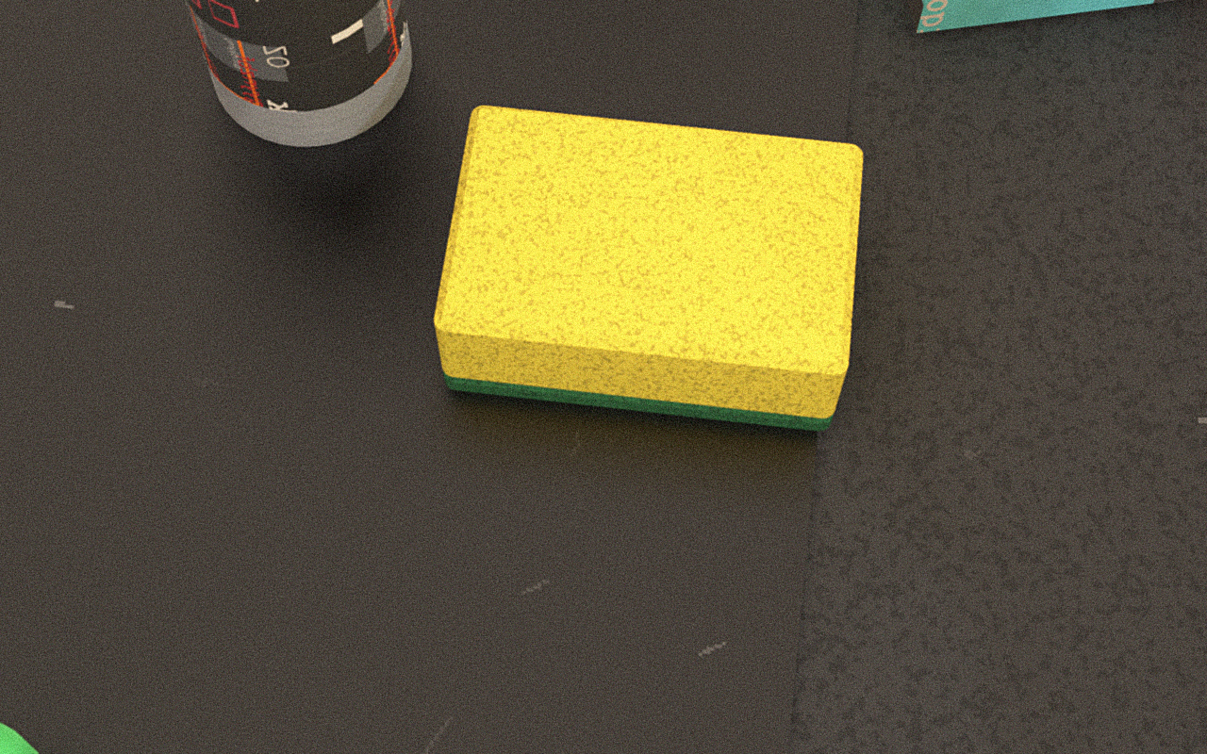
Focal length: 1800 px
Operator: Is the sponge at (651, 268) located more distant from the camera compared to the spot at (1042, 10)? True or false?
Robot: False
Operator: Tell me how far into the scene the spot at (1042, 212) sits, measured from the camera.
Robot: Around 42.6 centimeters
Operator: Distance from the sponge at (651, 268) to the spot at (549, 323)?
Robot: Around 2.5 centimeters
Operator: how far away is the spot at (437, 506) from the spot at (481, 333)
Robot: Around 4.2 centimeters
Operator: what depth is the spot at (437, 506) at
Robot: Around 39.2 centimeters
